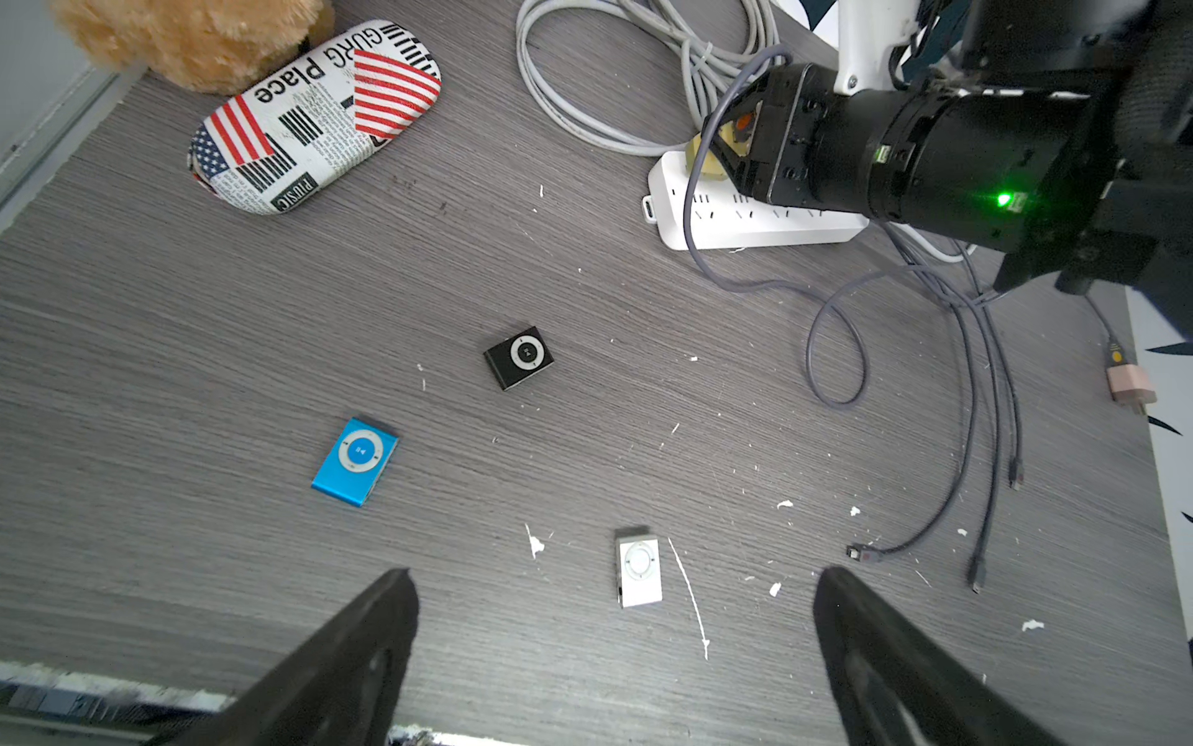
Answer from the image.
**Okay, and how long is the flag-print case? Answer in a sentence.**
Physically, the flag-print case is about 16.1 cm in length.

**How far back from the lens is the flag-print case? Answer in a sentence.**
The depth at the flag-print case is 25.2 cm.

